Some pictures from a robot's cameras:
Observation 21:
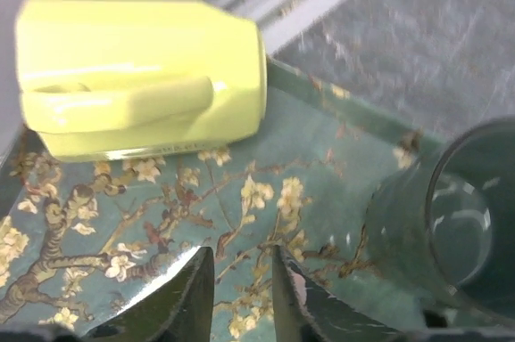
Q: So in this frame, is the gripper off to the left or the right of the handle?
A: right
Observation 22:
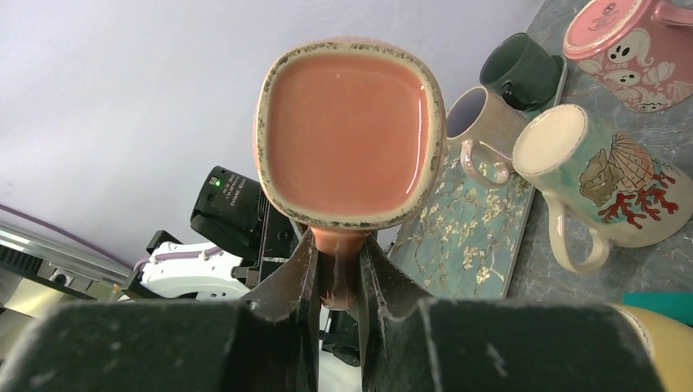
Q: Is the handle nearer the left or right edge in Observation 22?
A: right
